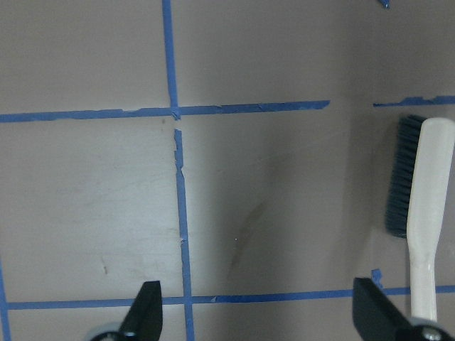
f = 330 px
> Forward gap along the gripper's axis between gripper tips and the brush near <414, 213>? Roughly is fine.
Close to 8 inches.
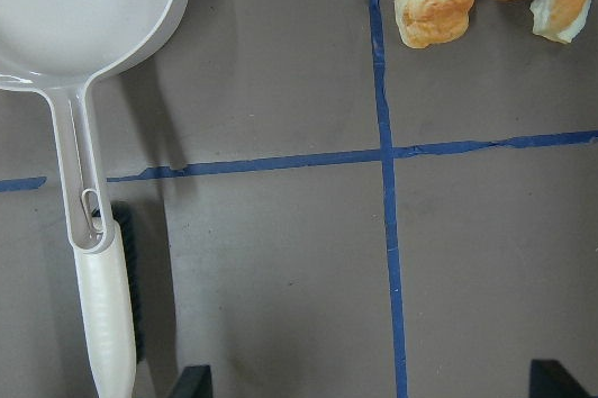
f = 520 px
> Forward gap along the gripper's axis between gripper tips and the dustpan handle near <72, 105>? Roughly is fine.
Close to 10 inches.
